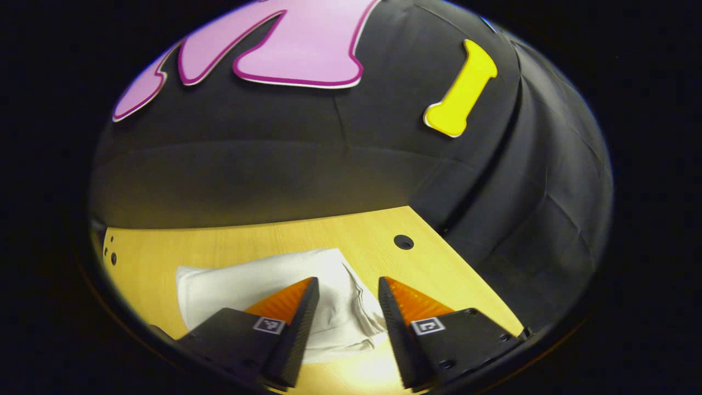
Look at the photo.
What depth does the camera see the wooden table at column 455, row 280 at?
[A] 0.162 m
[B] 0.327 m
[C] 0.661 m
[B]
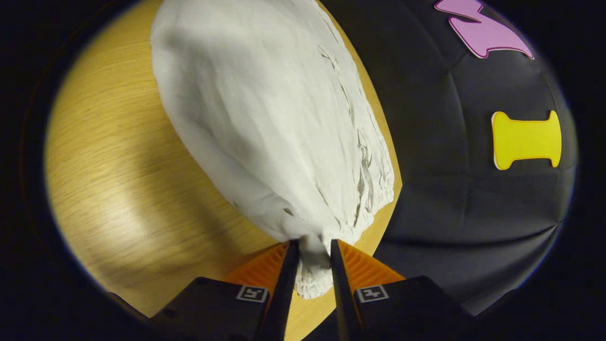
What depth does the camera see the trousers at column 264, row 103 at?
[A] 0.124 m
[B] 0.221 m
[A]
